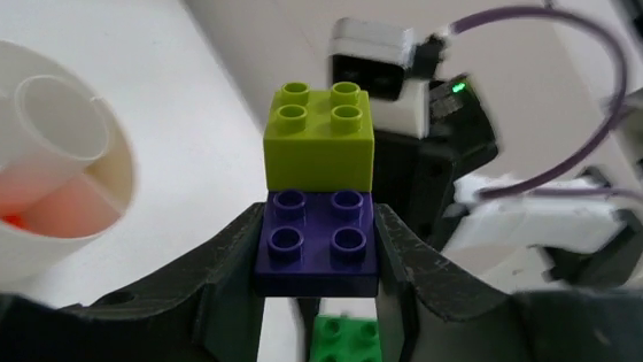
> In the wrist camera's frame, what's the left/right, up/down and forward/back translation from the round white plastic divided dish seen at <48, 155> to the purple brick seen at <316, 243>? Give it in inches.
right by 6.5 inches, then down by 1.0 inches, then back by 5.7 inches
> If the robot picked up the purple brick seen at <316, 243> and carried it over to the green brick seen at <318, 136>, would it move up or down in the image?
up
> Imagine someone sliding the round white plastic divided dish seen at <48, 155> over to the green brick seen at <318, 136>. Right or left, in the image?
right
> is the green brick seen at <318, 136> less than 2 inches across
True or false?
true
> Which is it for the round white plastic divided dish seen at <48, 155> to reach the green brick seen at <318, 136>: farther from the camera, or closer to it?
closer
